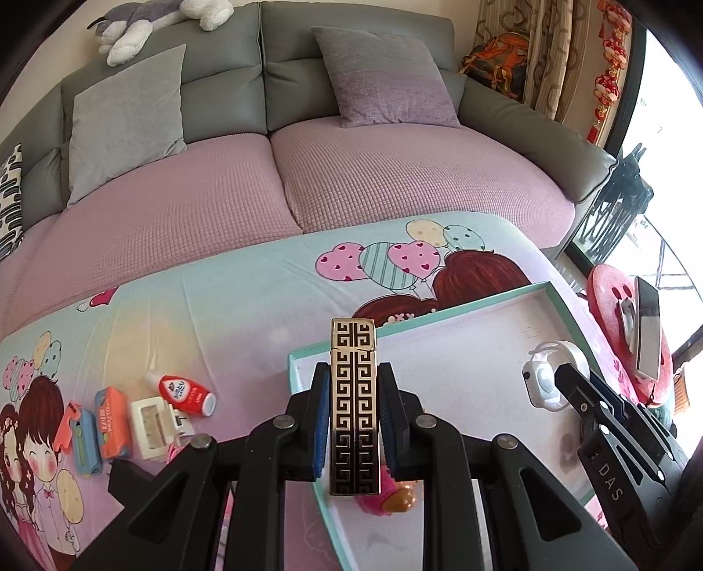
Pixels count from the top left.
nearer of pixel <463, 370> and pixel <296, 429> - Pixel <296, 429>
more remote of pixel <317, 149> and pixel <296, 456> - Pixel <317, 149>
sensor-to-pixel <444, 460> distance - 2.4 inches
